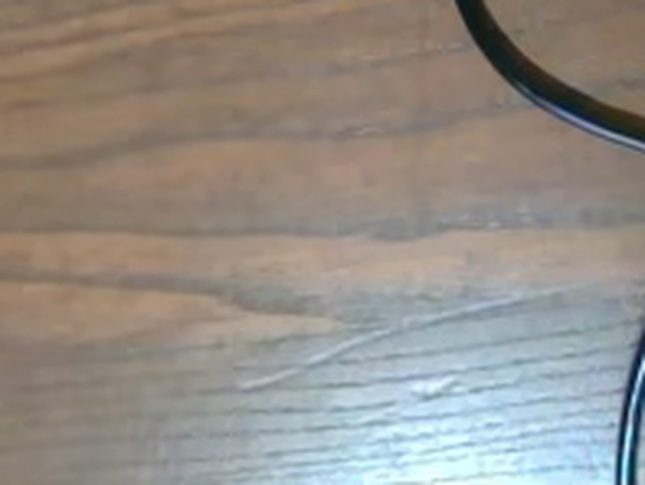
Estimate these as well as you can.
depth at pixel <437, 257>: 262 millimeters
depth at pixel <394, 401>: 273 millimeters
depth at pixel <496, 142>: 253 millimeters
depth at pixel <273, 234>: 275 millimeters
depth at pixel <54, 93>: 287 millimeters
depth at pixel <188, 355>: 288 millimeters
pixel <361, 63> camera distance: 259 millimeters
